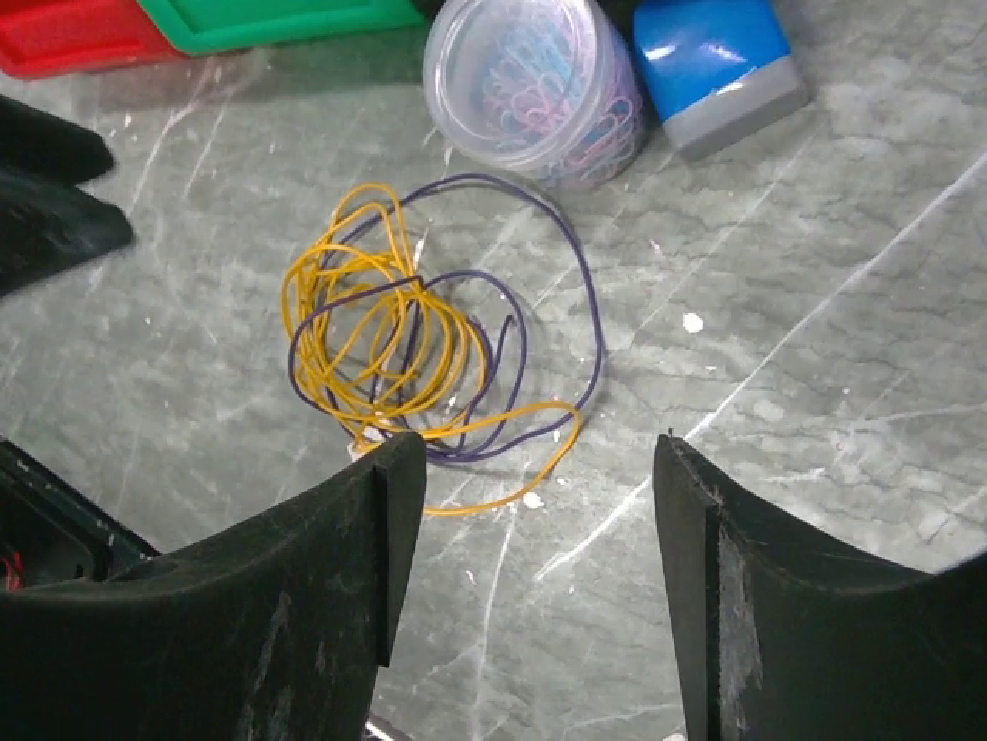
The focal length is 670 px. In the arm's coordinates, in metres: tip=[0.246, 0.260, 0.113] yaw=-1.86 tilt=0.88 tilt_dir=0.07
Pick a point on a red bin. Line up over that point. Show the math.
Red bin: pixel (45, 37)
Spot straight below the gripper: (662, 402)
Gap right in the picture ≈ -0.275 m
Gap up in the picture ≈ 0.159 m
Picture right, in the arm's axes = (cos(yaw), sin(yaw)) = (cos(-1.86), sin(-1.86)) = (-0.285, -0.958)
Picture up, in the arm's axes = (-sin(yaw), cos(yaw)) = (0.958, -0.285)
Move = gap right × picture right + gap up × picture up = -0.275 × (-0.285, -0.958) + 0.159 × (0.958, -0.285) = (0.231, 0.218) m
Goal = tip + move = (0.246, 0.260) + (0.231, 0.218) = (0.477, 0.478) m
Length of the move = √(0.231² + 0.218²) = 0.318 m
Lined up to begin with (within 0.02 m)? 0.318 ≥ 0.02, so no
